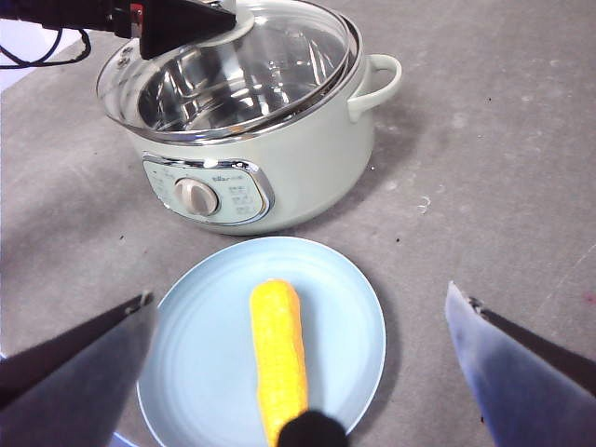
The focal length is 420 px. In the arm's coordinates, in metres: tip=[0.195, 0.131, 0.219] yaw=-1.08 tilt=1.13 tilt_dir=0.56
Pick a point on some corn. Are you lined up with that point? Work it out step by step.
Corn: at (277, 349)
Spot straight below the gripper: below the picture
Error right in the picture ≈ -0.044 m
Error up in the picture ≈ 0.072 m
Picture right, in the arm's axes = (cos(yaw), sin(yaw)) = (cos(-1.08), sin(-1.08)) = (0.471, -0.882)
Picture up, in the arm's axes = (-sin(yaw), cos(yaw)) = (0.882, 0.471)
Move = error right * picture right + error up * picture up = -0.044 * (0.471, -0.882) + 0.072 * (0.882, 0.471) = (0.043, 0.073) m
Goal = tip + move = (0.195, 0.131) + (0.043, 0.073) = (0.238, 0.204) m
Length of the move = sqrt(0.043^2 + 0.073^2) = 0.085 m
Lined up (within 0.02 m)? 0.085 >= 0.02, so no
